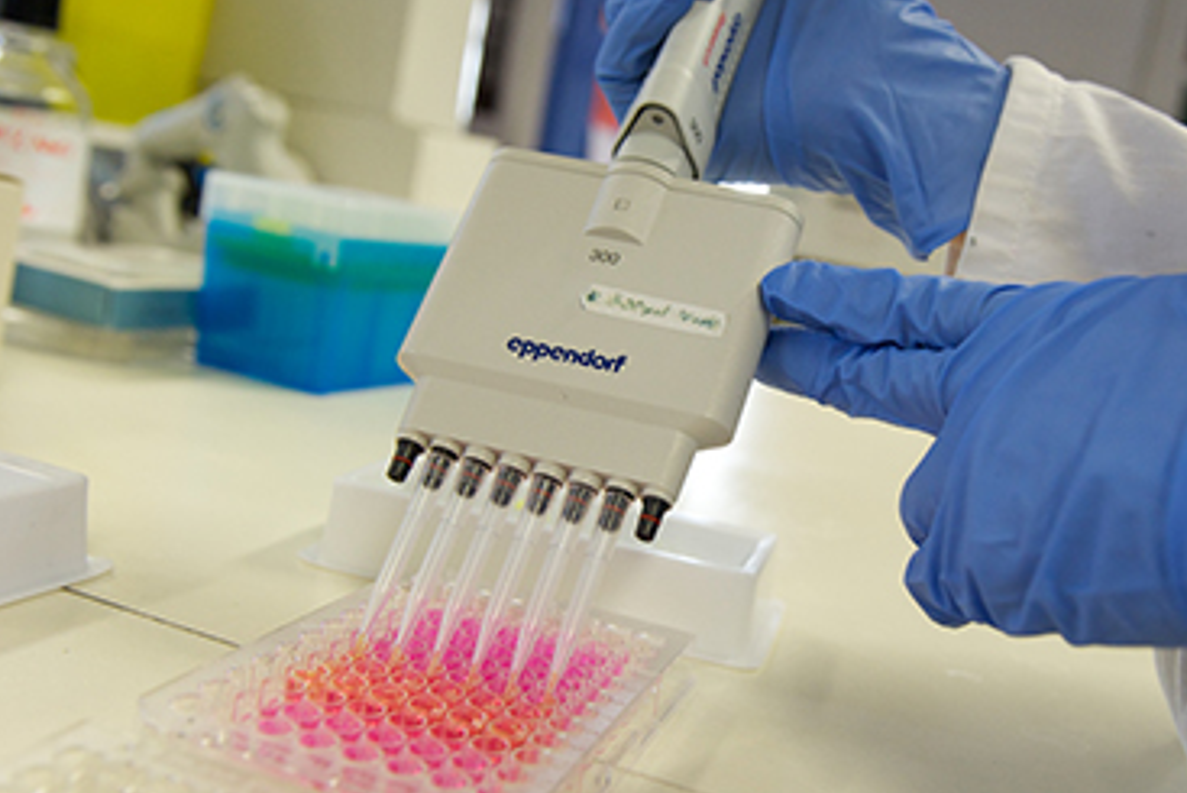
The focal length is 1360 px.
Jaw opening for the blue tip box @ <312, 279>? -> approximately 10.6 cm
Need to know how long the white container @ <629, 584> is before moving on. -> approximately 14.1 cm
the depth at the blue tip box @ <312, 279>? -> approximately 62.3 cm
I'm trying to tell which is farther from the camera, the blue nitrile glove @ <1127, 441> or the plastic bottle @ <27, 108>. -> the plastic bottle
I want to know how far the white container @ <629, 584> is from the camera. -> approximately 41.4 cm
